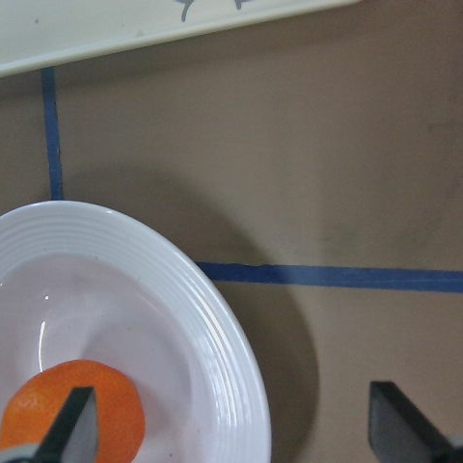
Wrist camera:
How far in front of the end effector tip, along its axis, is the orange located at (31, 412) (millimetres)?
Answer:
58 mm
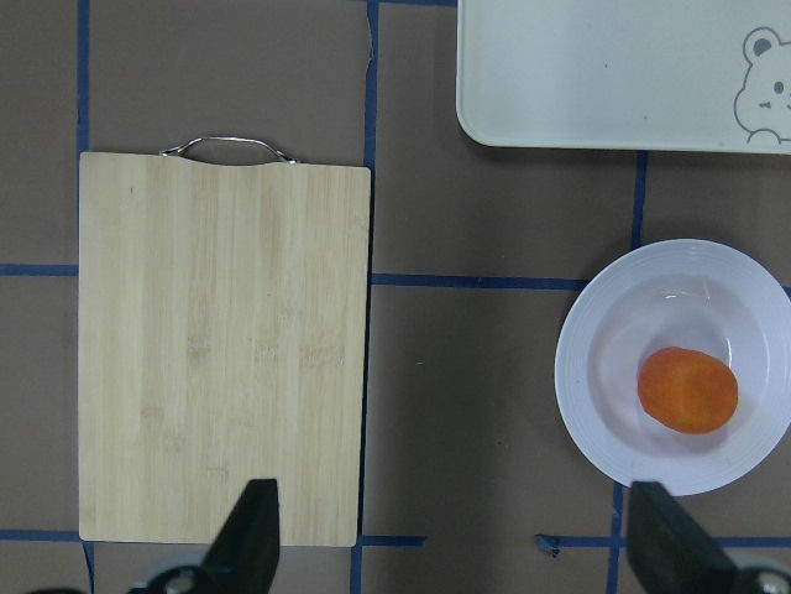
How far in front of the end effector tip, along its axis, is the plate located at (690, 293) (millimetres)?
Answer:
352 mm
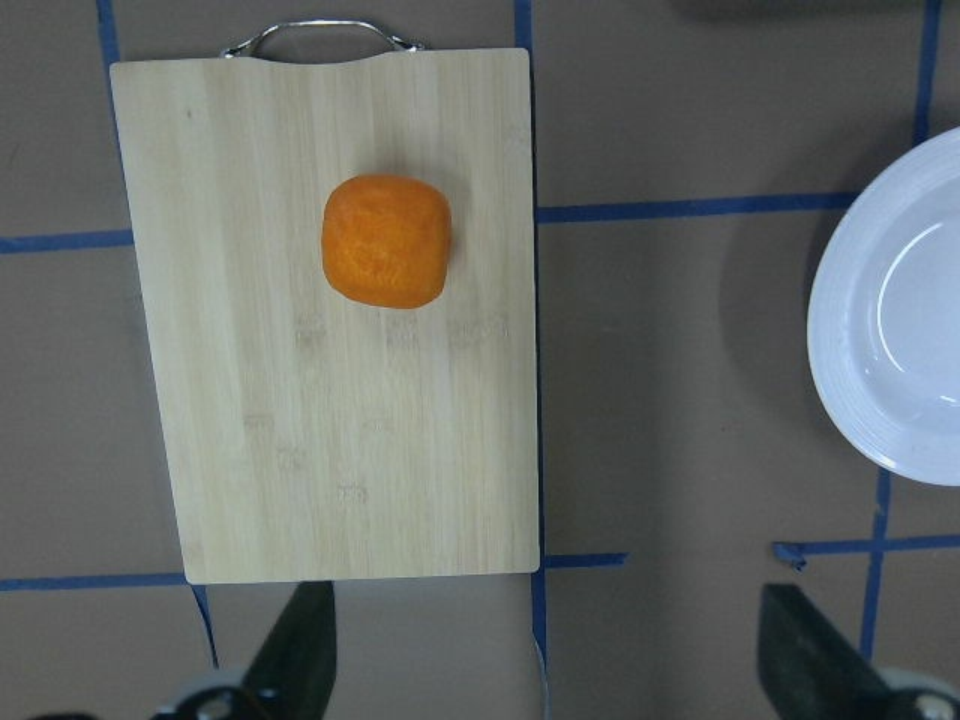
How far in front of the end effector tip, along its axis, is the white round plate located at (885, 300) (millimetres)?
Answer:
288 mm
